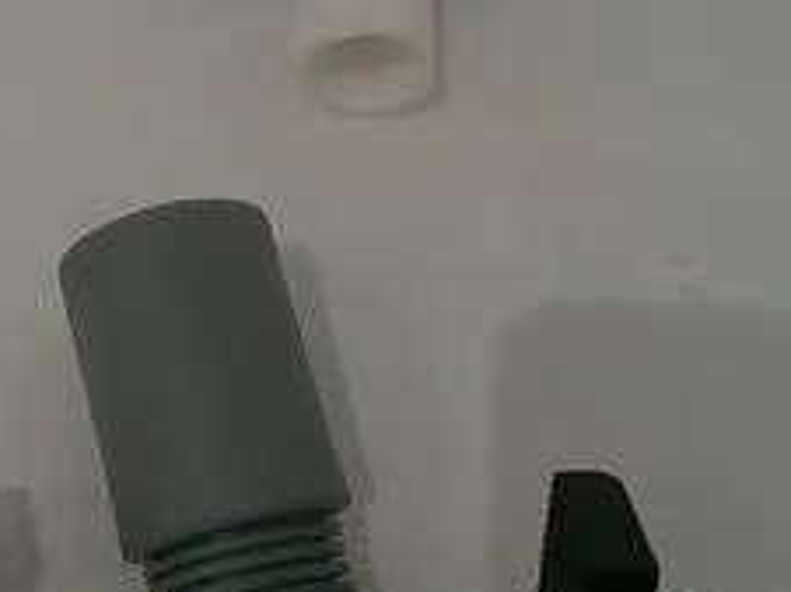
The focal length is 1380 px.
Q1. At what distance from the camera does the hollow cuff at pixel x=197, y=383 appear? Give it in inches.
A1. 6.4 in.

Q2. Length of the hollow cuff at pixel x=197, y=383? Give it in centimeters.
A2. 4.0 cm.

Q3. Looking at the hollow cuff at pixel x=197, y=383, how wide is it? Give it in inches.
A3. 1.1 in.

